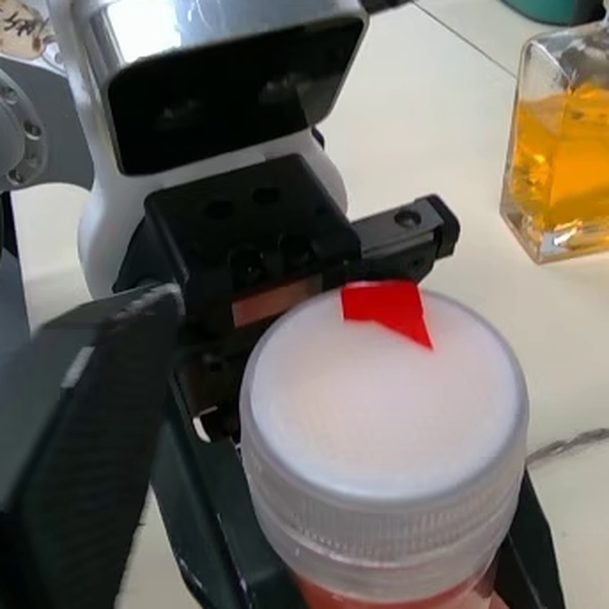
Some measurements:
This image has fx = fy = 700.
What would you say the width of the white cap located at (x=385, y=443) is? Give it in centimeters. Tell me briefly. For the white cap located at (x=385, y=443), the width is 4.0 cm.
